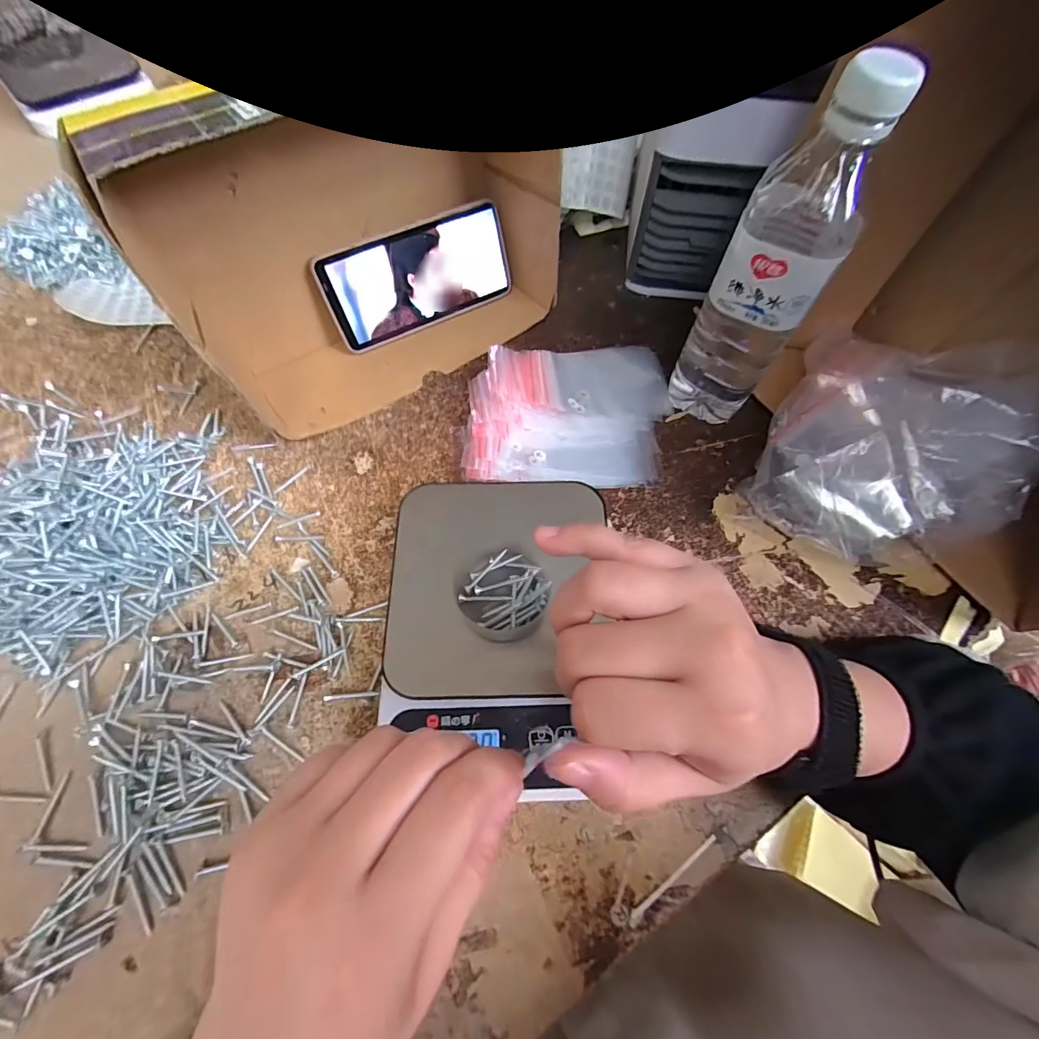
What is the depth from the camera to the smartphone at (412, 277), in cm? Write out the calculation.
Edge pixels: (328, 308), (505, 245)
Actual size across the line of sight ≈ 16.3 cm
Apparent size = √((505 - 328)² + (308 - 245)²) = 188 px
Focal length ≈ 450 px
Depth = focal length · actual size / apparent size = 450 · 16.3 / 188 = 39.0 cm
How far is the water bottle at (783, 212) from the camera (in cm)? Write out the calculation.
Edge pixels: (889, 45), (702, 421)
Actual size across the line of sight ≈ 27.1 cm
Apparent size = √((889 - 702)² + (421 - 45)²) = 420 px
Depth = focal length · actual size / apparent size = 450 · 27.1 / 420 = 29.0 cm
